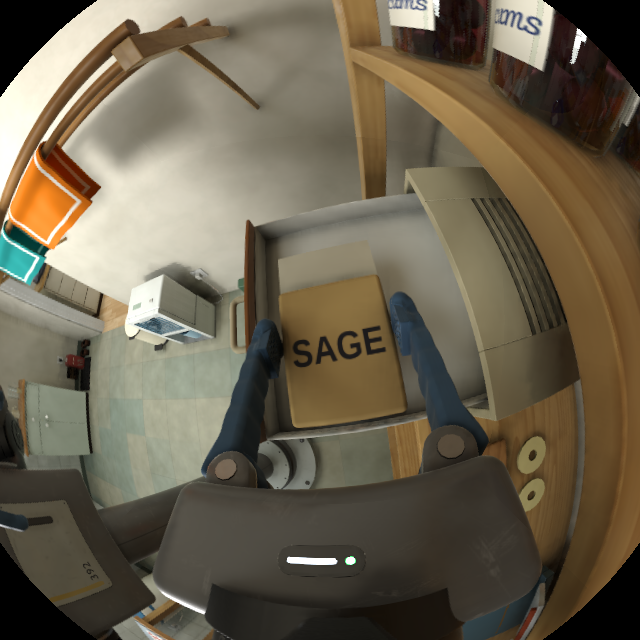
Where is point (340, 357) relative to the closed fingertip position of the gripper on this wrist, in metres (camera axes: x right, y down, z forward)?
(0.004, 0.023, -0.009)

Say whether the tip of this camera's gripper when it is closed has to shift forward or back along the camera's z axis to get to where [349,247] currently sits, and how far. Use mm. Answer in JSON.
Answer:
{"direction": "forward", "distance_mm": 29}

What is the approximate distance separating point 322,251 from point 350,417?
5.65 inches

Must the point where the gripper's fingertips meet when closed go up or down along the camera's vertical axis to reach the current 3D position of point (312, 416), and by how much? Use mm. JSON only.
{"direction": "down", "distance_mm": 65}

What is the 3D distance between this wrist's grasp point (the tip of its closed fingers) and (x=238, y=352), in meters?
0.121

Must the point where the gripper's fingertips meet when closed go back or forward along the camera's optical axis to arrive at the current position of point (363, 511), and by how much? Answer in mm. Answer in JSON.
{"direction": "back", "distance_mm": 136}

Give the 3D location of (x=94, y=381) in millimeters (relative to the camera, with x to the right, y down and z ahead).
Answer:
(-2379, 649, 1602)

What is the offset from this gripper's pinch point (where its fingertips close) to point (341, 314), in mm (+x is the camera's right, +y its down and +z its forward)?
(5, -8, 1)

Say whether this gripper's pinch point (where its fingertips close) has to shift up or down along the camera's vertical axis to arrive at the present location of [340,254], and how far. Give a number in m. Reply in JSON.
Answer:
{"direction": "up", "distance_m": 0.063}

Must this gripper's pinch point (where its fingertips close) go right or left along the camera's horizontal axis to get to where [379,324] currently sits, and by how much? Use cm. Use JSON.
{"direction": "right", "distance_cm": 3.3}

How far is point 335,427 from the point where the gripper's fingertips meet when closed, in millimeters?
111

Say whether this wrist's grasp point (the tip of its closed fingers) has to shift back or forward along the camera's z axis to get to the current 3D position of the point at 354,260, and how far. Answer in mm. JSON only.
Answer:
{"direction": "forward", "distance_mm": 24}

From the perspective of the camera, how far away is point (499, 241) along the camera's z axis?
18.2 cm

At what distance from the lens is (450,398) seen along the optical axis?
0.253ft

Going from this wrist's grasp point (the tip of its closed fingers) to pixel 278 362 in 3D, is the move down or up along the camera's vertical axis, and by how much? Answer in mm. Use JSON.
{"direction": "down", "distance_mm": 26}

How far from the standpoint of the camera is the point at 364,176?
0.345m

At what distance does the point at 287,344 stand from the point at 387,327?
0.076 metres

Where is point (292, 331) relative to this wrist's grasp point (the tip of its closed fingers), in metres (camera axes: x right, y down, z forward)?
(-0.032, 0.005, 0.004)

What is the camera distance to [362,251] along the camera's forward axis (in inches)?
7.95

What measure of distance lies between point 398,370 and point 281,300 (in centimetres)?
10.7
